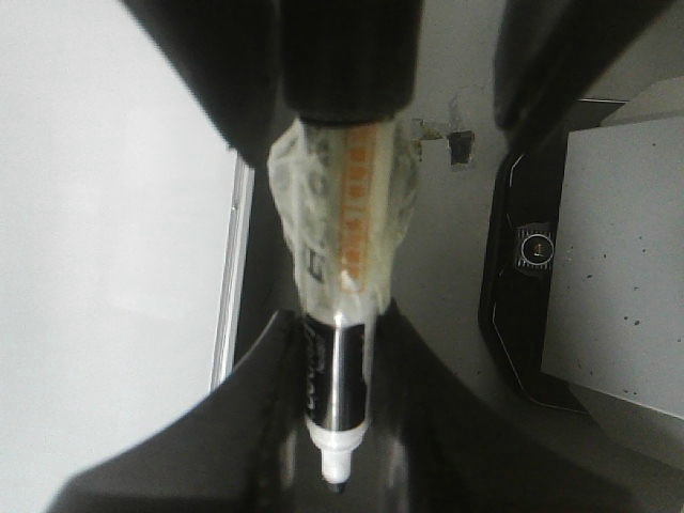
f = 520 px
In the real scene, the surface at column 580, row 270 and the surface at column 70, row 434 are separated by 63.6 cm, point to point.
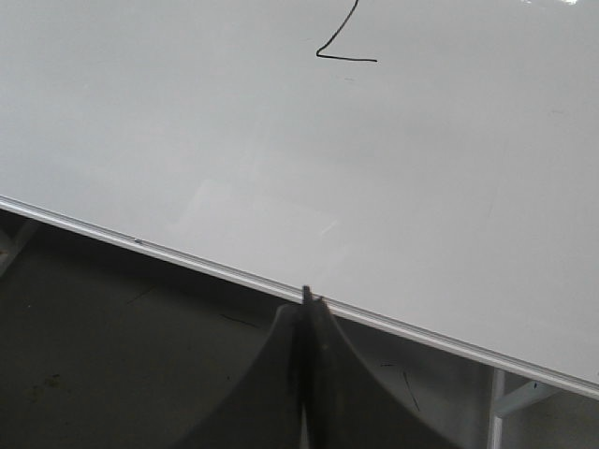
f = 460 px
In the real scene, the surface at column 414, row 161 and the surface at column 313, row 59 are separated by 12.8 cm, point to point.
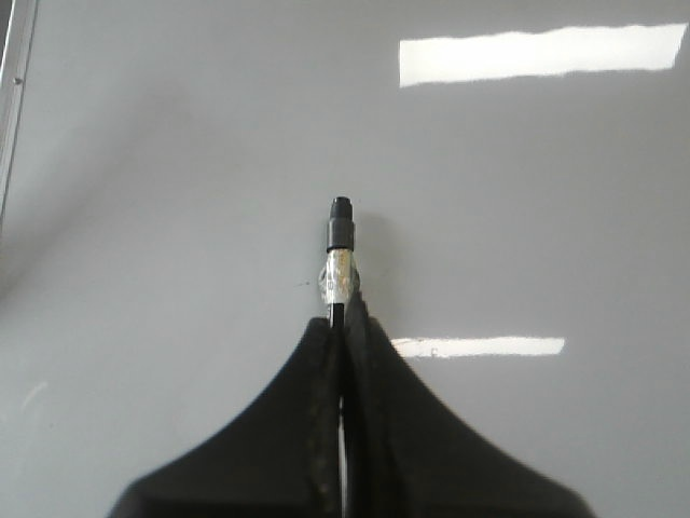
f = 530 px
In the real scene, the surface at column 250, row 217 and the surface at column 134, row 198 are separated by 9.4 cm, point to point.
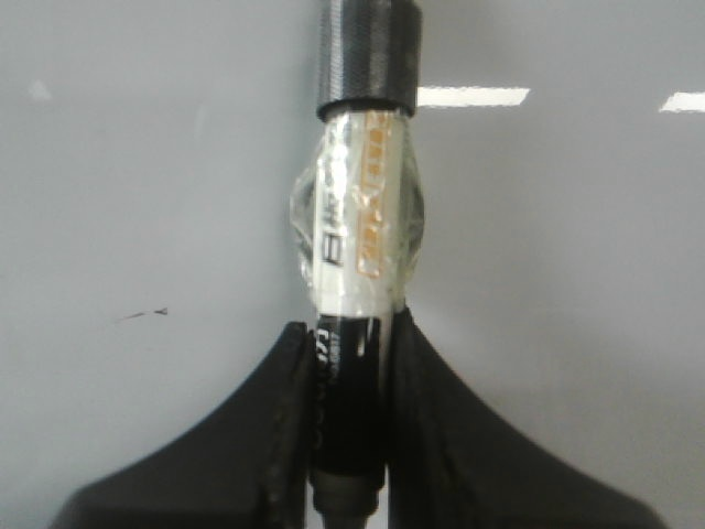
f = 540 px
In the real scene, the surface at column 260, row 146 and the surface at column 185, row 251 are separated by 3.1 cm, point to point.
